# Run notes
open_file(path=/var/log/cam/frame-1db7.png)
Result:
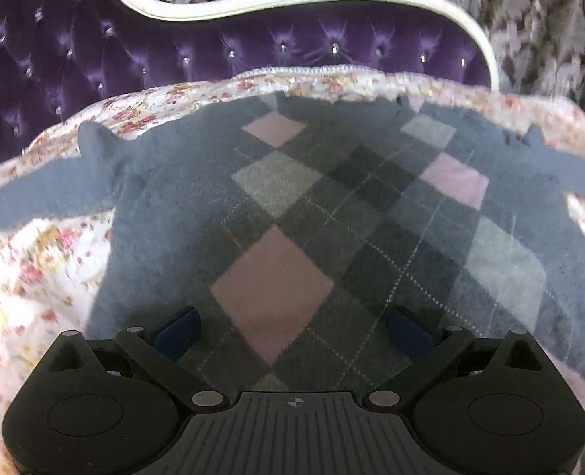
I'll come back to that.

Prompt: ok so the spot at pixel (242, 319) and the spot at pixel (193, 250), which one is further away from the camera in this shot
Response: spot at pixel (193, 250)

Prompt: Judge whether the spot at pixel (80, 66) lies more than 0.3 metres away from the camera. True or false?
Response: true

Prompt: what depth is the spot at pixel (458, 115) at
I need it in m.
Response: 0.303

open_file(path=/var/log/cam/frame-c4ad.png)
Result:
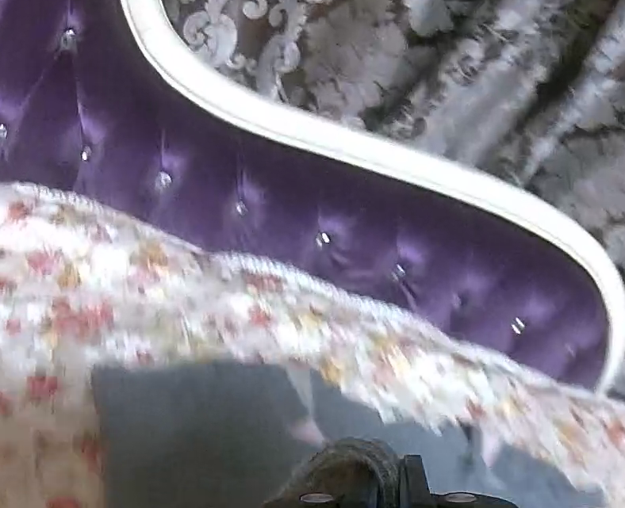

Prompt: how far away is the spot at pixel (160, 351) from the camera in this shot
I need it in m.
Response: 0.425

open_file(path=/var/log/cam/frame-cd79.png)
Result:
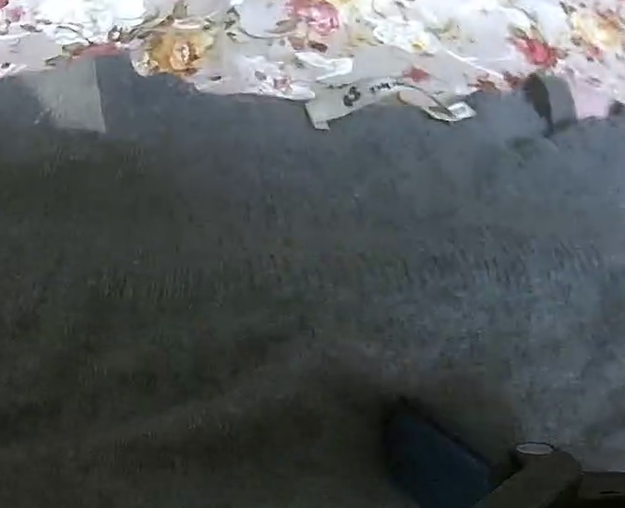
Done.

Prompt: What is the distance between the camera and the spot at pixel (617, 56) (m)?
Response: 0.302

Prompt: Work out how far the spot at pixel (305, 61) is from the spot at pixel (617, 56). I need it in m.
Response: 0.169

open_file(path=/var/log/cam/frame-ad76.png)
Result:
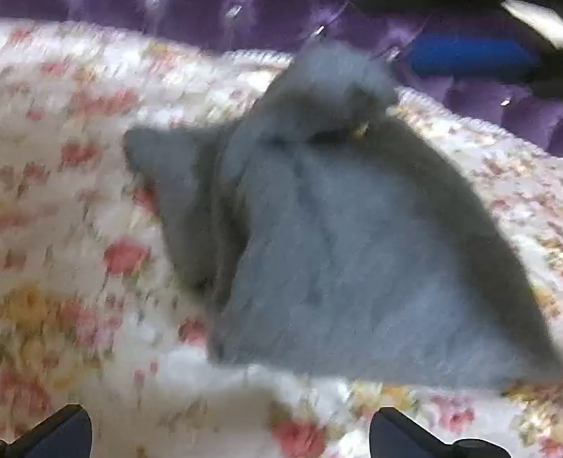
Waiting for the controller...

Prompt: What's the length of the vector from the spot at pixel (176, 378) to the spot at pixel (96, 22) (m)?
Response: 0.449

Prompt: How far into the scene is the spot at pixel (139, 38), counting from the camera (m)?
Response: 0.454

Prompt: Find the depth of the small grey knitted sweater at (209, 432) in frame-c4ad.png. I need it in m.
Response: 0.364

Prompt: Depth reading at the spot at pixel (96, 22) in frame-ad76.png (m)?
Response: 0.505

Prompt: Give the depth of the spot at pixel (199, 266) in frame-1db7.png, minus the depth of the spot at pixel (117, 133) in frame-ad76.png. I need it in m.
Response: -0.161

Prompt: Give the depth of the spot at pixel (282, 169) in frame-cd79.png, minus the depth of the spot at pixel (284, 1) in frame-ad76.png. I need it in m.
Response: -0.348

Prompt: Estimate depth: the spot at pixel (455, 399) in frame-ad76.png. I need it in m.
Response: 0.219

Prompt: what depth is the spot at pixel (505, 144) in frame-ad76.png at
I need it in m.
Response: 0.548

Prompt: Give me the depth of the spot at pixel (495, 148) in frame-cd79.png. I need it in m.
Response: 0.218

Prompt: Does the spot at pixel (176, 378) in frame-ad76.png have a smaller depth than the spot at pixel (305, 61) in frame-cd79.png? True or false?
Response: true

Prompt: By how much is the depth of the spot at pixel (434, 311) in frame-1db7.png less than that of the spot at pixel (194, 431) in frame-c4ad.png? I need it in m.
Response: 0.230

